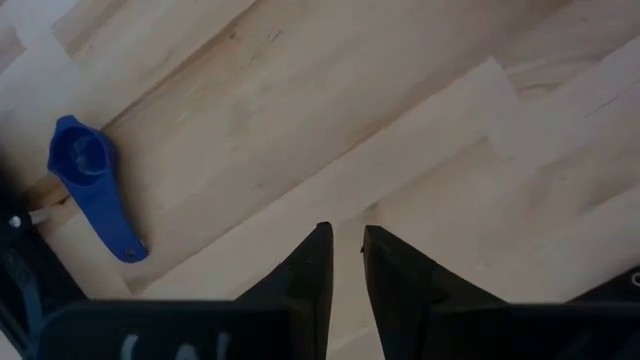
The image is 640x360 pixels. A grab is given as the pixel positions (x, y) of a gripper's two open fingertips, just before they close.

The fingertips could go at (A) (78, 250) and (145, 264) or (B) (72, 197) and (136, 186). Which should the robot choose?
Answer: B

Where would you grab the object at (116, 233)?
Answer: [[67, 206], [150, 198]]

